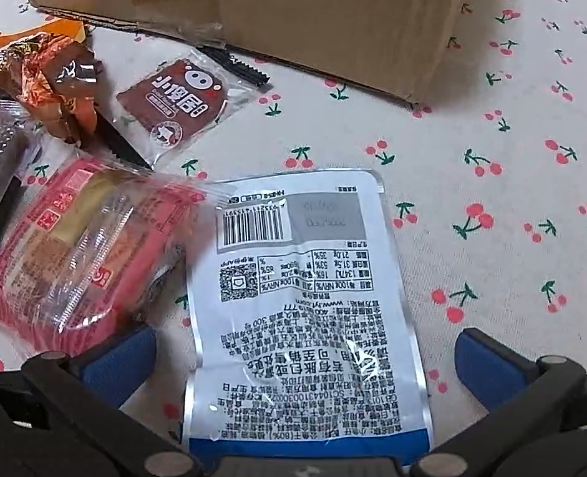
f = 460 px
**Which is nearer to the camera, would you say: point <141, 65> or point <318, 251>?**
point <318, 251>

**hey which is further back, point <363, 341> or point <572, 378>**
point <363, 341>

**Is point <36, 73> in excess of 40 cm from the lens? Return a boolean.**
false

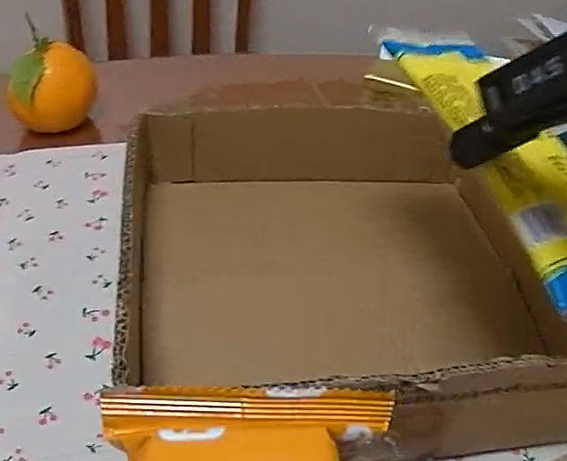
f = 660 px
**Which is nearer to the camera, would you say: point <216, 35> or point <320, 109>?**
point <320, 109>

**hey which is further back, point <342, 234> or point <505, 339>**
point <342, 234>

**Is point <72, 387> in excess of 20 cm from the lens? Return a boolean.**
true

